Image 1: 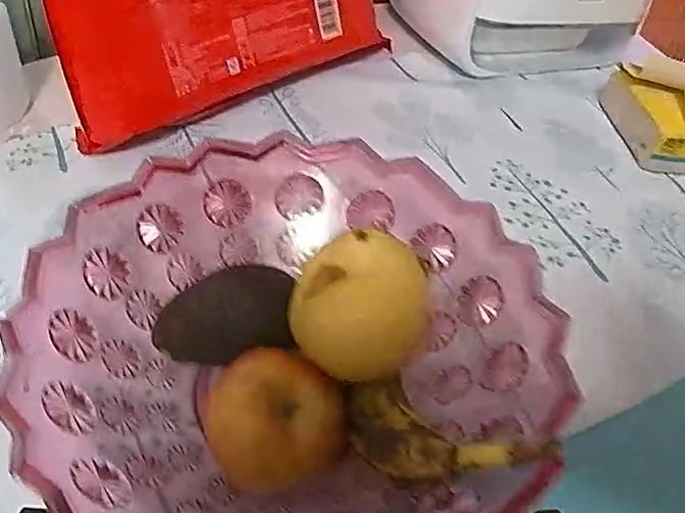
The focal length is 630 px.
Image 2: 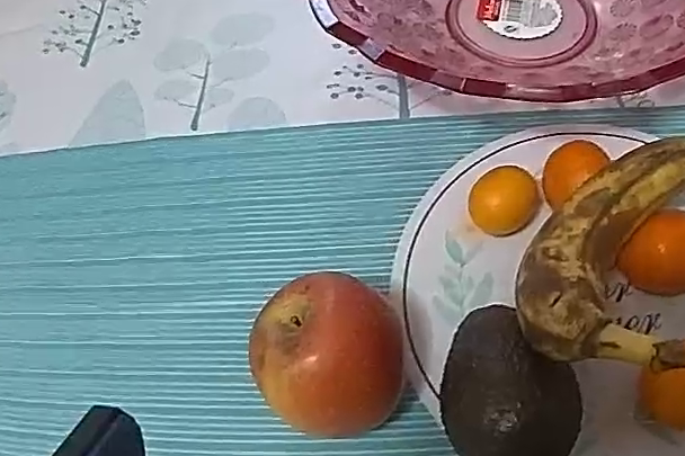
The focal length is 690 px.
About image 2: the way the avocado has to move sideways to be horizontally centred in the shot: left.
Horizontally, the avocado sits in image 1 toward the left.
